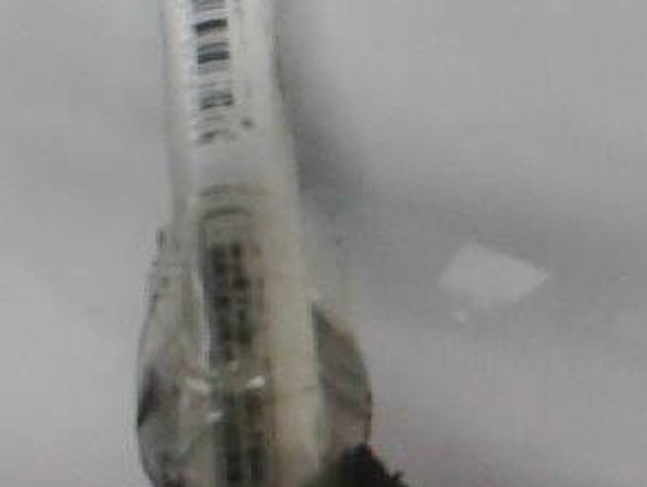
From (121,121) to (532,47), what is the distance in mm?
74

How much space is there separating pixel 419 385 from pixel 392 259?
25 millimetres

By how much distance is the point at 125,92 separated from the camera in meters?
0.194

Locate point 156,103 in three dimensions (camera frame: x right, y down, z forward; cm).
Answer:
(-3.0, -2.5, 19.3)

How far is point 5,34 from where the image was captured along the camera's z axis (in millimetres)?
195

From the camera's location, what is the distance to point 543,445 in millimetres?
195

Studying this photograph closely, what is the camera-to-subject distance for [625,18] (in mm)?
165

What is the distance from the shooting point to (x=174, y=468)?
0.115m

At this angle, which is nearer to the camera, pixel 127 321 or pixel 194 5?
pixel 194 5

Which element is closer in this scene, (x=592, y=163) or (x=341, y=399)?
(x=341, y=399)

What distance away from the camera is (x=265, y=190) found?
125 millimetres

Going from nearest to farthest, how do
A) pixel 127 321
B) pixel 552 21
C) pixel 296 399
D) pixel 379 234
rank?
pixel 296 399 < pixel 552 21 < pixel 379 234 < pixel 127 321

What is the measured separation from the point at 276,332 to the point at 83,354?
0.366ft

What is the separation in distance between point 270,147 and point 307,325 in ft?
0.070

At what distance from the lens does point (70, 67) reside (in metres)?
0.194

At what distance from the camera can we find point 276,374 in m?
0.117

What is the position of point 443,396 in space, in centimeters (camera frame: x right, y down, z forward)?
(2.2, 2.8, 19.8)

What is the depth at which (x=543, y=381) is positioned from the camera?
0.191m

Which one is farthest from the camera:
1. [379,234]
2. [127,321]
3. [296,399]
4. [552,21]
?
[127,321]

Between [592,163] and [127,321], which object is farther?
[127,321]

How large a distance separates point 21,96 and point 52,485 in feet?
0.299

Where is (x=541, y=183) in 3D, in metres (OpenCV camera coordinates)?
(0.034, -0.009, 0.177)
